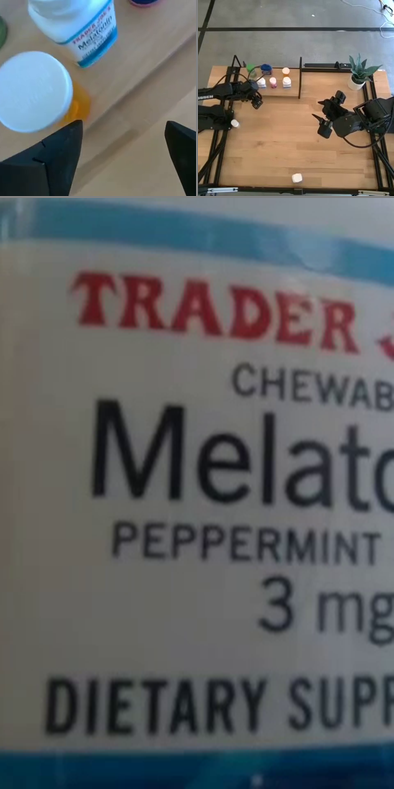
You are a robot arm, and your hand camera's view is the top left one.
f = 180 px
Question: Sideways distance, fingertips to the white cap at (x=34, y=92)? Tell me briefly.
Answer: Looks like 0.049 meters left.

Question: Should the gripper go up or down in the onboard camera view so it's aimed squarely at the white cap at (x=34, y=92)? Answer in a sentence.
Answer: It's up.

